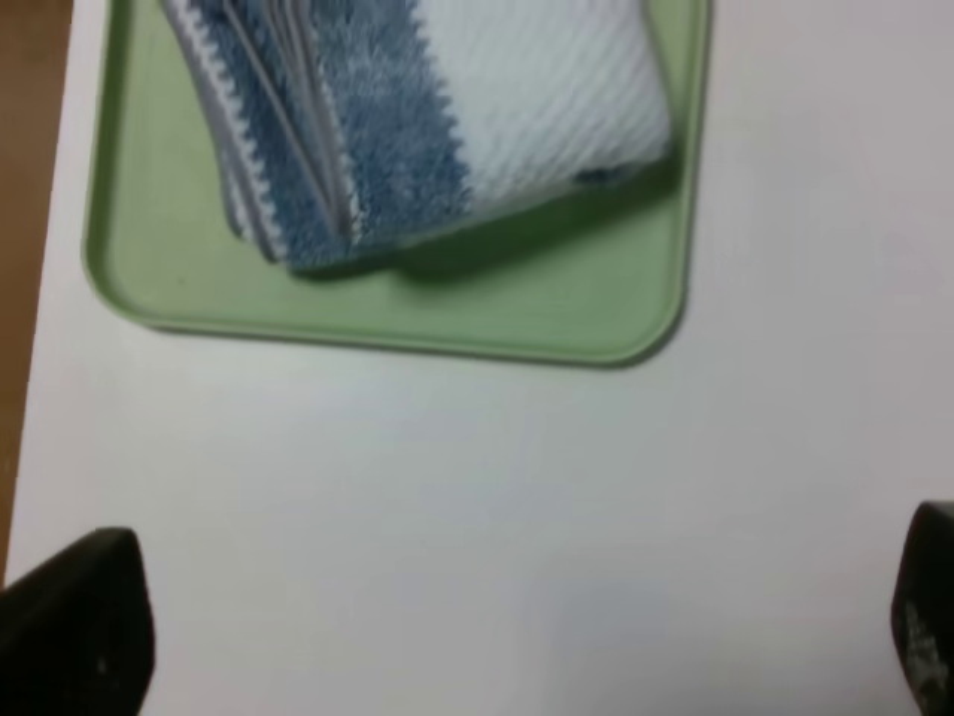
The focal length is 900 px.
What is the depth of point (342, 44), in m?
0.34
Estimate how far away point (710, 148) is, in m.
0.41
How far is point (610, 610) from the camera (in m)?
0.40
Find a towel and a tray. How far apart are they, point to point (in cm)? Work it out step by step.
Towel: at (379, 126), depth ~ 33.8 cm
Tray: at (577, 279), depth ~ 40.8 cm
Difference across the image ~ 9.6 cm
Depth difference = 40.8 - 33.8 = 7.0 cm
Total distance = sqrt(difference across the image**2 + depth difference**2) = sqrt(9.6**2 + 7.0**2) = 11.9 cm
